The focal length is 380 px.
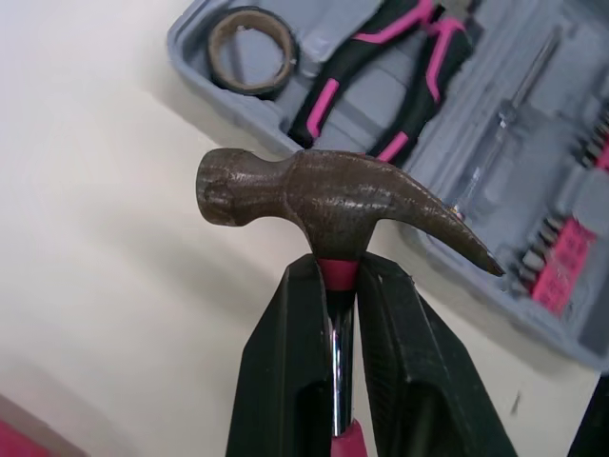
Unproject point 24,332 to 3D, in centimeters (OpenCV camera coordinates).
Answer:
(-10.9, 4.0, 14.3)

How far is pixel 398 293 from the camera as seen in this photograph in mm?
78

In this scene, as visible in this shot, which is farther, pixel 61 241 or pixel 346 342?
pixel 61 241

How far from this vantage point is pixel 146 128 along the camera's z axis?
16.2 cm

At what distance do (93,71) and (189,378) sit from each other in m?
0.137

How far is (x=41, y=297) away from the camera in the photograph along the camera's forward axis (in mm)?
146

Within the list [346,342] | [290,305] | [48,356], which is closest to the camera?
[290,305]

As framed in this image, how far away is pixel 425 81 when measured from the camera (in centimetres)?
17.5

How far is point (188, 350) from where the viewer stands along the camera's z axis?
154mm

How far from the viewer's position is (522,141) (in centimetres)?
18.9

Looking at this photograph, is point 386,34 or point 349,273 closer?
point 349,273

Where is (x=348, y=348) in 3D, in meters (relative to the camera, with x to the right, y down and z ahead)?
(0.011, 0.031, 0.098)

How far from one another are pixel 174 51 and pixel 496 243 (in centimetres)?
16.9

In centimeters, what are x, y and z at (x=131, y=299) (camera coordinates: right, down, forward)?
(-7.1, 2.9, 15.2)

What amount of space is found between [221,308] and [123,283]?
4.1cm

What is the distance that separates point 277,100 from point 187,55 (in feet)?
0.136

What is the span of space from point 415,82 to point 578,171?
0.096m

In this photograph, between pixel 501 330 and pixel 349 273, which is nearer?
pixel 349 273

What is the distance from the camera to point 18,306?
14.4 cm

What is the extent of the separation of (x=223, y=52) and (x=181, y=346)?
4.99 inches

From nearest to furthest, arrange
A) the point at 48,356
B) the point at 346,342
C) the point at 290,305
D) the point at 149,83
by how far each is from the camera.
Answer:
the point at 290,305 → the point at 346,342 → the point at 48,356 → the point at 149,83

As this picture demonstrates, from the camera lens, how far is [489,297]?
16.4cm

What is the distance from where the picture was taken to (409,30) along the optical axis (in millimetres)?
180
